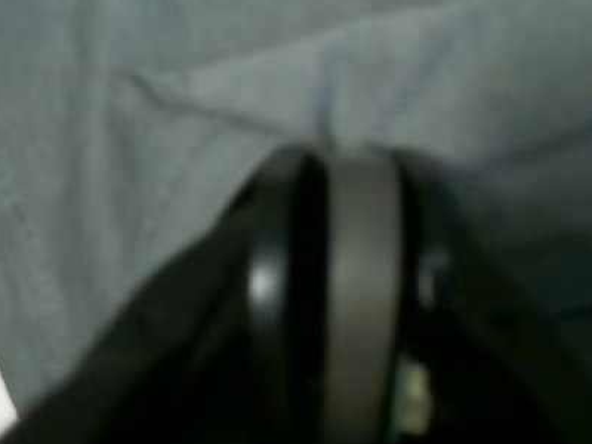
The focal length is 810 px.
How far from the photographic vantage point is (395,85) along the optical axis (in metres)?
0.126

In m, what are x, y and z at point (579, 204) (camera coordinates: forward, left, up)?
(0.129, -0.046, 0.003)

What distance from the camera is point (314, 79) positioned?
128 mm

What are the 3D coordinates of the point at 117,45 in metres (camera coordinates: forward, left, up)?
(0.135, 0.029, 0.029)

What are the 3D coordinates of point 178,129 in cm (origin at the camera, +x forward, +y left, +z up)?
(13.4, 1.9, 1.5)

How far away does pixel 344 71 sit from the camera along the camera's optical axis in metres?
0.127

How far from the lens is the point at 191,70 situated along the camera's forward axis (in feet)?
0.438

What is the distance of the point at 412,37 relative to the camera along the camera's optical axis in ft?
0.406

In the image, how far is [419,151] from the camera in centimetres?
12.7

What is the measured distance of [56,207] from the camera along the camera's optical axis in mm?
140

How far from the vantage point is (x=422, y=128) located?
127mm

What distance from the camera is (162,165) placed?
0.444 ft
